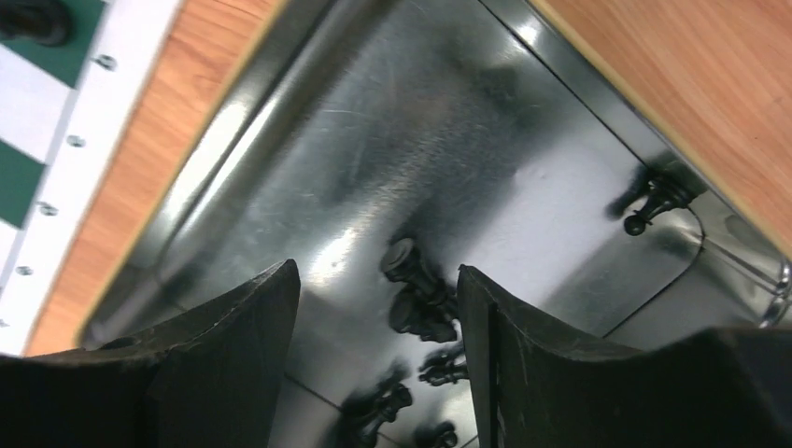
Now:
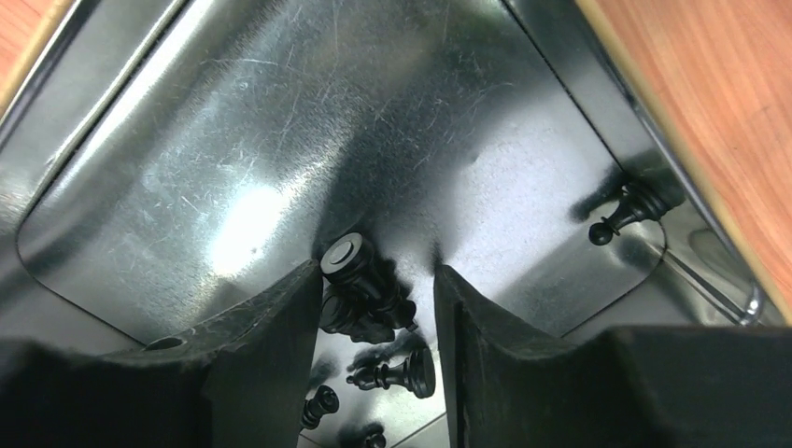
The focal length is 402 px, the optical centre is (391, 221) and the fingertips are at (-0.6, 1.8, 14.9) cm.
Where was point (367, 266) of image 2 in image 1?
[418, 265]
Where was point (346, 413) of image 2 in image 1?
[421, 411]
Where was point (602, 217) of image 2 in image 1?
[634, 210]
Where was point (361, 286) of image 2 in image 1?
[414, 282]
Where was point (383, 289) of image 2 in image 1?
[434, 286]
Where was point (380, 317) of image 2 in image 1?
[442, 317]
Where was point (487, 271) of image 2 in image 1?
[536, 269]
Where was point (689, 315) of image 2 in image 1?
[732, 296]
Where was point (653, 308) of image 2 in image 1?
[699, 294]
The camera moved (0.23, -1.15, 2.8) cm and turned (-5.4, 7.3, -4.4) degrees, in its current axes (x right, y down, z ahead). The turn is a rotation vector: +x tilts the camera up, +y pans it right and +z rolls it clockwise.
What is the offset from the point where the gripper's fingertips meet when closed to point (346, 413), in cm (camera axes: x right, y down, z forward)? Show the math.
In image 1: (421, 411)
Lens distortion: small
With the camera's turn undone = (421, 411) rotated by (5.4, -7.3, 4.4) degrees = (357, 366)
Disparity in y = 366 - 413 = -47 px
Pixels from centre = 366 - 221 = 145 px
Depth = (focal length * move down - pixels from centre * move ahead) / disparity = (402 * (-1.15) - 145 * 2.8) / (-47) = (-462.3 - 406) / (-47) = -868.3 / (-47) = 18.5 cm
Right of the camera = (x - centre x) * depth / focal length = (346 - 391) * 18.5 / 402 = -2.1 cm
Down from the camera = (y - centre y) * depth / focal length = (413 - 221) * 18.5 / 402 = 8.8 cm
Offset = (right, down, depth) - fingertips = (-2.1, 8.8, 18.5) - (-0.6, 1.8, 14.9) = (-1.5, 7.0, 3.6) cm
Between the fingers? no
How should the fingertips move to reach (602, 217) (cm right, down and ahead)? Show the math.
In image 1: (634, 210)
Lens distortion: small
With the camera's turn undone = (634, 210) rotated by (5.4, -7.3, 4.4) degrees = (571, 190)
Disparity in x = 571 - 602 = -31 px
Pixels from centre = 571 - 391 = 180 px
Depth = (focal length * move right - pixels from centre * move ahead) / disparity = (402 * 0.23 - 180 * 2.8) / (-31) = (92.46 - 504) / (-31) = -411.54 / (-31) = 13.3 cm
Right of the camera = (x - centre x) * depth / focal length = (602 - 391) * 13.3 / 402 = 7.0 cm
Down from the camera = (y - centre y) * depth / focal length = (217 - 221) * 13.3 / 402 = -0.1 cm
Offset = (right, down, depth) - fingertips = (7.0, -0.1, 13.3) - (-0.6, 1.8, 14.9) = (7.6, -1.9, -1.6) cm
Between the fingers? no
